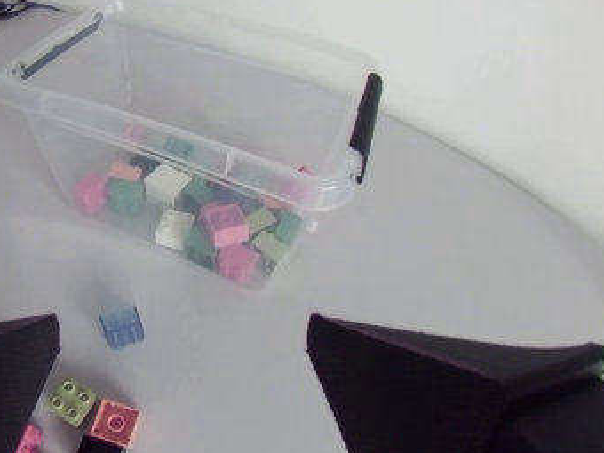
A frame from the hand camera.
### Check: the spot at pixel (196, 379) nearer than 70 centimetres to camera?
yes

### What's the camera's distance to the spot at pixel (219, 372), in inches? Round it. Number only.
13

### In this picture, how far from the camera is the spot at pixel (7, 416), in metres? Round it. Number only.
0.06

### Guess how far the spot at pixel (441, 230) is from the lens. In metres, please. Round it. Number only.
0.48

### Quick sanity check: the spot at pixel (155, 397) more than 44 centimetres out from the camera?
no

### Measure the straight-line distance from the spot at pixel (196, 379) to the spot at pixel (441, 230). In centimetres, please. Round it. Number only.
33

